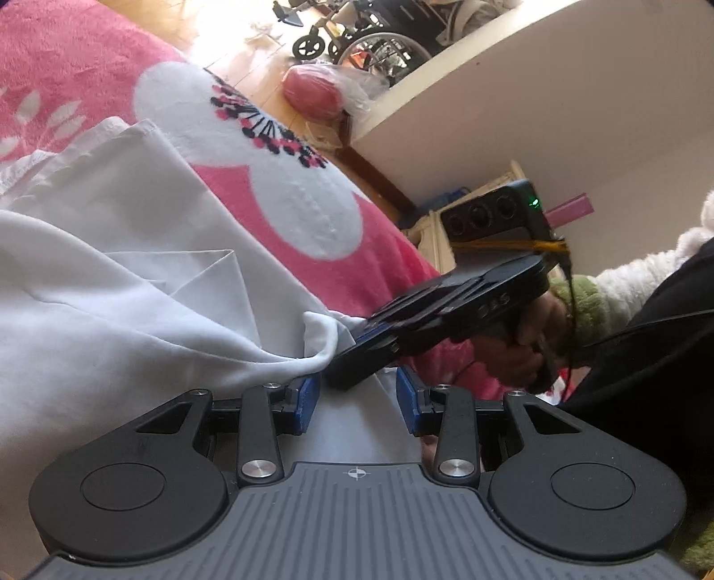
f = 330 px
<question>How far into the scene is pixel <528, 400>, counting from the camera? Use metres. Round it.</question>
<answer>Depth: 0.09 m.</answer>
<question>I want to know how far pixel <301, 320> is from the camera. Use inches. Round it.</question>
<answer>It's roughly 7 in from the lens.</answer>
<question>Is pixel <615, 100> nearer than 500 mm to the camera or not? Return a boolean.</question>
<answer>False</answer>
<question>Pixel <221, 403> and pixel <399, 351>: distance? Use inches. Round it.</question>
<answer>roughly 4 in</answer>
